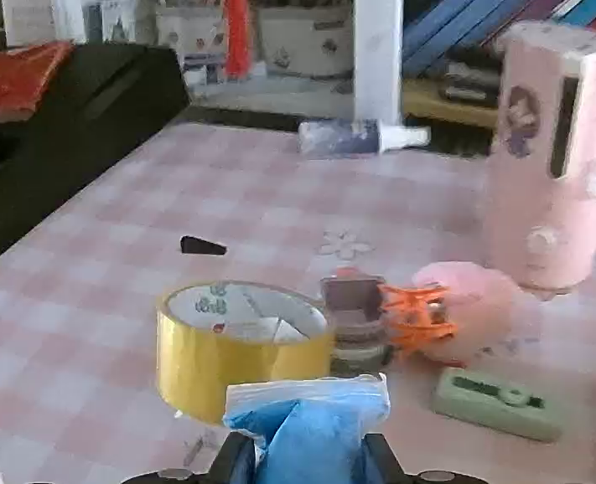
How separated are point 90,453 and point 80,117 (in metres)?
0.361

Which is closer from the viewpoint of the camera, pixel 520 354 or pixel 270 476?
pixel 270 476

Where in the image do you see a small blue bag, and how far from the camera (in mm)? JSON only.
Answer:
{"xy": [303, 481], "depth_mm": 117}

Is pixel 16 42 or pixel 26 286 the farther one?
pixel 16 42

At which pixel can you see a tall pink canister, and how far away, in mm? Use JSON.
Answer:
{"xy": [562, 163], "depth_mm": 347}

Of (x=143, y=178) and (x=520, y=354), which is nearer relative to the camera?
(x=520, y=354)

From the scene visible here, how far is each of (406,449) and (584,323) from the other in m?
0.160

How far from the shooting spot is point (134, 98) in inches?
23.88

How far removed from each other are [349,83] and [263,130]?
6.47 inches

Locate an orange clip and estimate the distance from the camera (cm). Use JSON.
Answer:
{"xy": [412, 322], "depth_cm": 31.0}

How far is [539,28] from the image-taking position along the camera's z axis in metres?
0.358

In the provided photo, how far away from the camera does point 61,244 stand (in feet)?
1.507

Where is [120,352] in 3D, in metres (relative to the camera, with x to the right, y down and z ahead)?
(-0.105, 0.064, 0.356)

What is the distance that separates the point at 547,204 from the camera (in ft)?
1.204

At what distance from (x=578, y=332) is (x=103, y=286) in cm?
31.3

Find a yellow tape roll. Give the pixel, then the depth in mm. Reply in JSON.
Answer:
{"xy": [240, 347], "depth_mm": 266}

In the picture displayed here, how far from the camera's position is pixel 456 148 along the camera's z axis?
1.929 feet

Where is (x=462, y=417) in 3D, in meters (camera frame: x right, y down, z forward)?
(0.084, 0.089, 0.304)

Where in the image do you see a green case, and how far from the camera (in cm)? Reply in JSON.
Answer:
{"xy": [495, 406], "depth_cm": 29.4}

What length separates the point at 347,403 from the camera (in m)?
0.134

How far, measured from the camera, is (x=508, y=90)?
1.200 feet

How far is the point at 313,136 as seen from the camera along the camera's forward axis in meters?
0.560

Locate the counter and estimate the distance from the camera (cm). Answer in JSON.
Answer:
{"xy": [89, 280], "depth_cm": 41.6}
